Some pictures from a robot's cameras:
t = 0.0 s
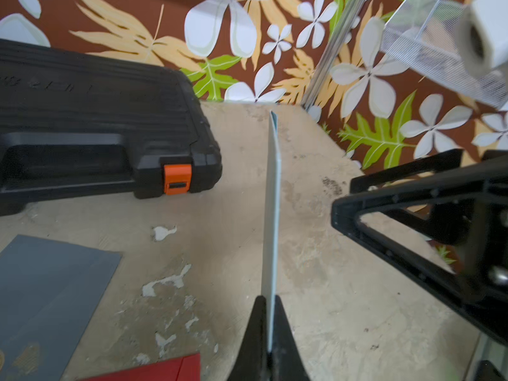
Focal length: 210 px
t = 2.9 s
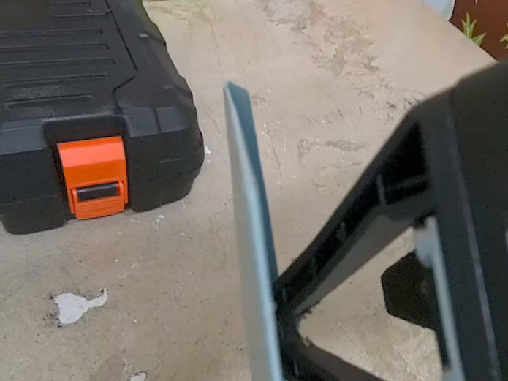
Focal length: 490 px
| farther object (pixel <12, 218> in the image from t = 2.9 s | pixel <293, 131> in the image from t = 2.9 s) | pixel <293, 131> in the image from t = 2.9 s |
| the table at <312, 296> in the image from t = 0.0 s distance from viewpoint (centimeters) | 32.4 |
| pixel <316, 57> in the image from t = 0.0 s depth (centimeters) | 69.5 |
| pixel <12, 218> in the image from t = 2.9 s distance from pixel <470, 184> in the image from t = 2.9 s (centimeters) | 29.9 |
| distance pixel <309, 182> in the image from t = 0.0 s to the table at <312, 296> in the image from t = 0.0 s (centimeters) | 24.6 |
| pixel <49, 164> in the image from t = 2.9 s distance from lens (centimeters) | 29.2 |
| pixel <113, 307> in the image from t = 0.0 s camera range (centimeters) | 24.9 |
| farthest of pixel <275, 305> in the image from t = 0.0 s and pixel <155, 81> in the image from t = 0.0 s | pixel <155, 81> in the image from t = 0.0 s |
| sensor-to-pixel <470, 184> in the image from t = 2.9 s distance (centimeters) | 6.4 |
